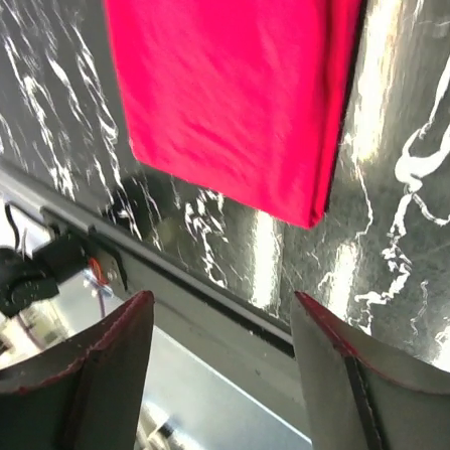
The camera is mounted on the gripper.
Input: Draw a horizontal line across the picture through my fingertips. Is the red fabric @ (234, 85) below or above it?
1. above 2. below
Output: 1.
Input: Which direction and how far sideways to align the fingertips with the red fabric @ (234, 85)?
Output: Right 0.7cm.
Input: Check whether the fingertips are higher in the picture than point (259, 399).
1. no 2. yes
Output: 2.
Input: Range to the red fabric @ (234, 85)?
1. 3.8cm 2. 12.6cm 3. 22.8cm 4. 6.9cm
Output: 3.
